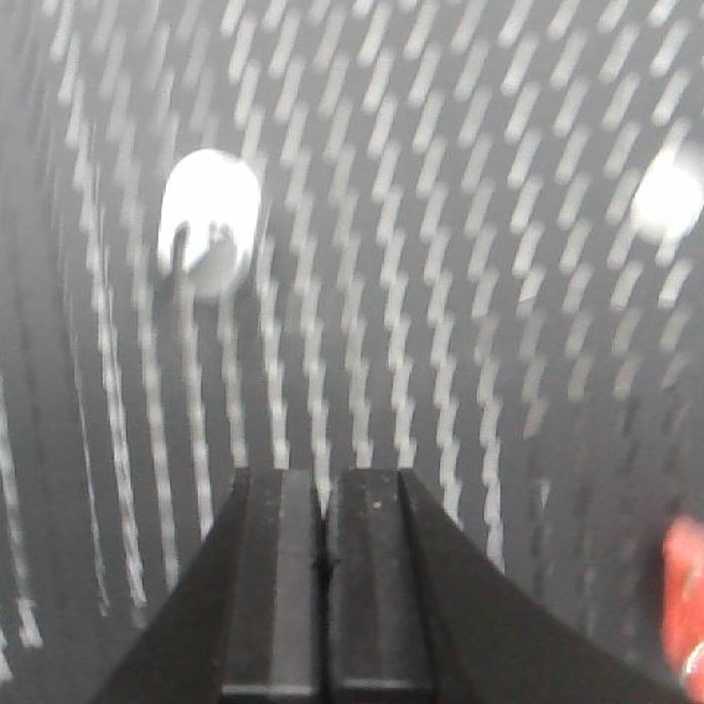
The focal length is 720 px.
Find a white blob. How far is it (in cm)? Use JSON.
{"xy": [209, 222], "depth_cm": 27.7}
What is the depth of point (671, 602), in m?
0.267
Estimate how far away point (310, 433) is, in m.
0.282
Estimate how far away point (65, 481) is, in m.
0.299
